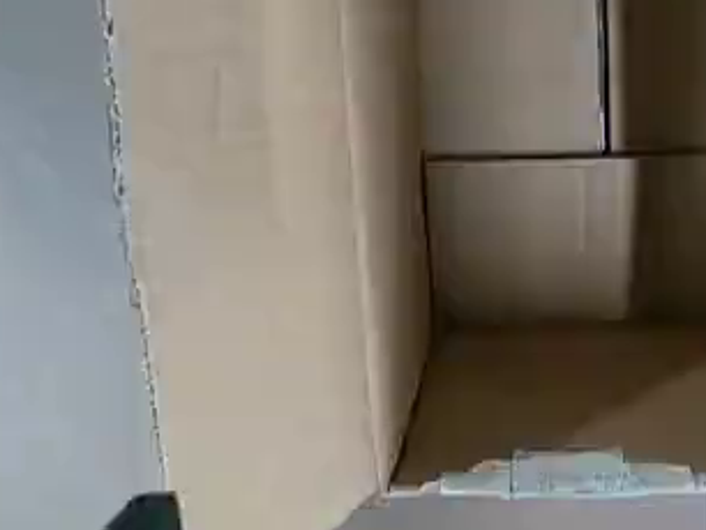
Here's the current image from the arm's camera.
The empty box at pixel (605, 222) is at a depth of 536 millimetres.
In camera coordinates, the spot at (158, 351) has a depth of 269 millimetres.
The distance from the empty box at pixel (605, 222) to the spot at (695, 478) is 211 millimetres.
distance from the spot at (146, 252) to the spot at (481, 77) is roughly 318 millimetres
